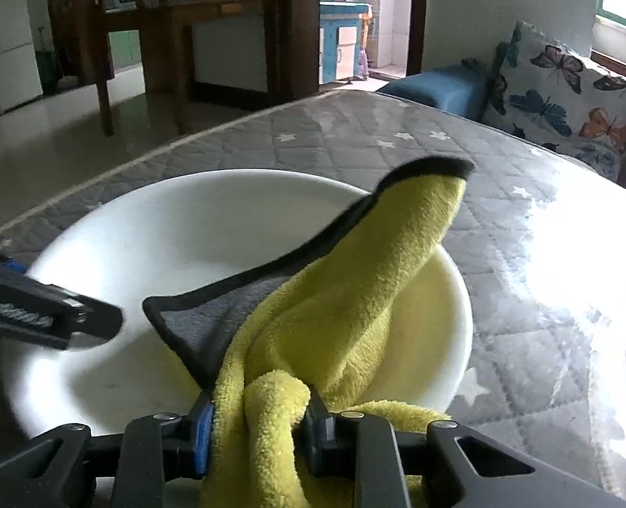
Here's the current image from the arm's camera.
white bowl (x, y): 159,234
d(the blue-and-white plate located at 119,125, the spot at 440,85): not in view
